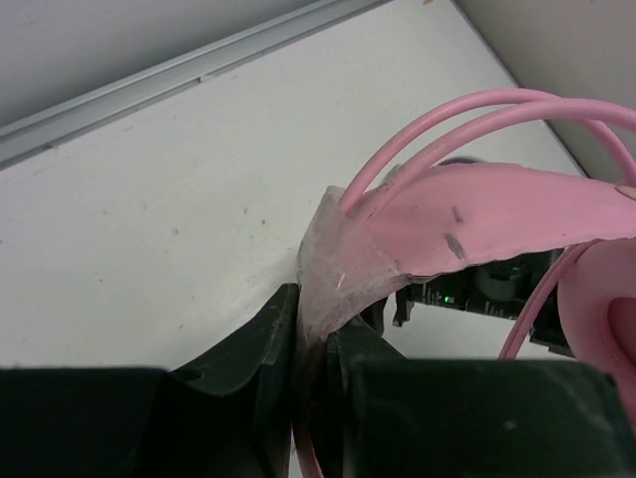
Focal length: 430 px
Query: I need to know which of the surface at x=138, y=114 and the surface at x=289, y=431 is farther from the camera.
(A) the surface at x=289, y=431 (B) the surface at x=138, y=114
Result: B
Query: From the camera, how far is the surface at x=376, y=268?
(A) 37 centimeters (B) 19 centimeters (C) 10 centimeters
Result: C
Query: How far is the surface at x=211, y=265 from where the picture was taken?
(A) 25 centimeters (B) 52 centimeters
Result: B
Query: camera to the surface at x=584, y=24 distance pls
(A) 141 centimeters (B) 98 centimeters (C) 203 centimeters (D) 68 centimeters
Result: D
